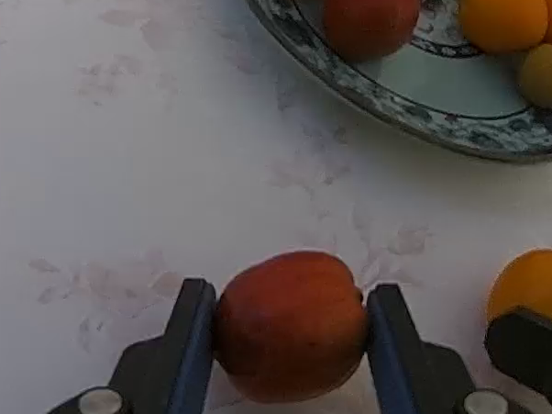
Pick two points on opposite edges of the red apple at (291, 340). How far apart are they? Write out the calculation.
Real span ≈ 3.2 cm
Edge pixels: (291, 252), (291, 403)
Span in the image = 403 - 252 = 151 px
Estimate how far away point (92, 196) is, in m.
0.143
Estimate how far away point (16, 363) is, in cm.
11.6
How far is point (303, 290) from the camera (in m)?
0.109
